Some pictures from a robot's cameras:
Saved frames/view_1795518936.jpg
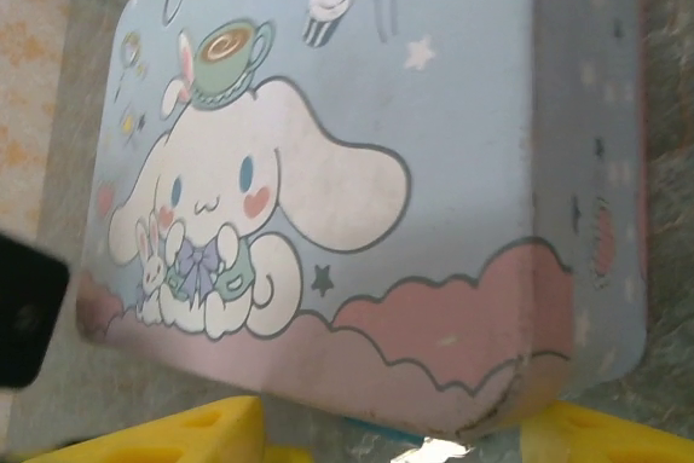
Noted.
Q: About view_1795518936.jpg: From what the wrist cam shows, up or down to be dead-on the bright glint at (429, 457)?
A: down
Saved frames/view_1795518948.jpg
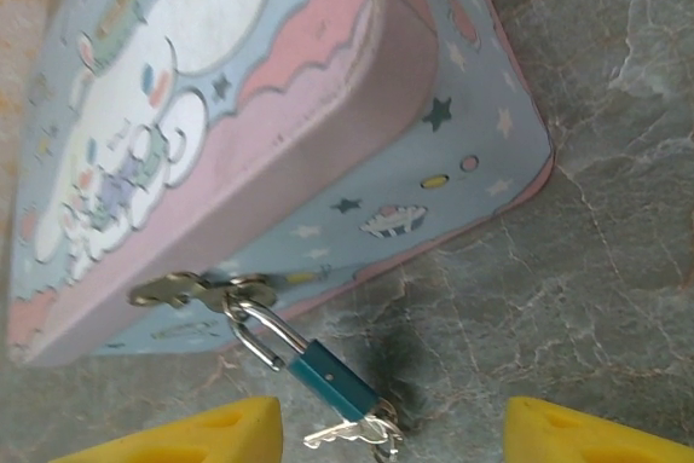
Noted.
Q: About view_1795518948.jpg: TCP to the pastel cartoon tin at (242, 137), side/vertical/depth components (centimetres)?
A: 2.6 cm left; 5.3 cm up; 1.3 cm forward
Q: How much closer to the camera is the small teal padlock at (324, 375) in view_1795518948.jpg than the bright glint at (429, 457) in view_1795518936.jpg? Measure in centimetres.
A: 2.6 cm
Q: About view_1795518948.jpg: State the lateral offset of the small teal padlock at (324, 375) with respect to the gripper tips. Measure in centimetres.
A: 1.8 cm left
